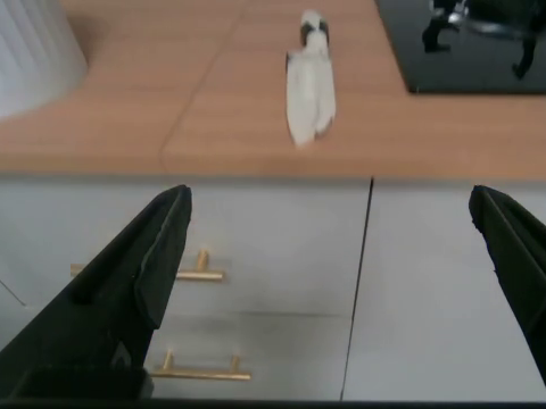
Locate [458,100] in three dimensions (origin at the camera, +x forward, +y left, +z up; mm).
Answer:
(311, -163, 91)

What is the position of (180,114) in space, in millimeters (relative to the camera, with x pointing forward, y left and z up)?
(314, 76, 75)

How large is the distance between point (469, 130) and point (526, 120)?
0.052 m

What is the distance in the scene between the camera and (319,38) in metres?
0.378

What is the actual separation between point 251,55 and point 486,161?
0.248 metres

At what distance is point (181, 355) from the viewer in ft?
1.897

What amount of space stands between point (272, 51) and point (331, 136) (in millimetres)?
155

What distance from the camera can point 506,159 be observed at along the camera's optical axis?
0.259 metres

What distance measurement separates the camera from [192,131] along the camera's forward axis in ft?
0.987

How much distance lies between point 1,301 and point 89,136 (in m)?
0.357

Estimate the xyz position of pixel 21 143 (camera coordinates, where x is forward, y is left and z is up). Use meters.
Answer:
(0.313, 0.200, 0.049)

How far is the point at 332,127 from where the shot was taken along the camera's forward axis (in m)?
0.295

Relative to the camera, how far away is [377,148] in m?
0.276

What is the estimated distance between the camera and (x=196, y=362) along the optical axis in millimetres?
597

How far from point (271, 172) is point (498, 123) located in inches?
7.42

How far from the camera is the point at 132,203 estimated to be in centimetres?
36.8

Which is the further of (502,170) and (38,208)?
(38,208)

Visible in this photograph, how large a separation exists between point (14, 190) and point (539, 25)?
0.593 metres

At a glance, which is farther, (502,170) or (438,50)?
(438,50)

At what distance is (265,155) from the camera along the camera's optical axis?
281 millimetres
